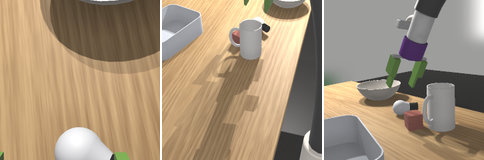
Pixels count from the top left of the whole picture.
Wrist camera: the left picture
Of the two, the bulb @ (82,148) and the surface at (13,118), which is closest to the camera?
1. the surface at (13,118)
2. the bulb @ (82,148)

2

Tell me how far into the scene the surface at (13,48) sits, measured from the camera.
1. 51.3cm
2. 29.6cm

2

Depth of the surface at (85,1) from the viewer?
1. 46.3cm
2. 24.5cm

2

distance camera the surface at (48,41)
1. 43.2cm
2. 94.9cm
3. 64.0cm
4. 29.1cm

4

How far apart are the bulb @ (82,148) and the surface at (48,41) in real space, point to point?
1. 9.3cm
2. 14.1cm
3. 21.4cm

2

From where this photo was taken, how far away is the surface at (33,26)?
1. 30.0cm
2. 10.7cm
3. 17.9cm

1

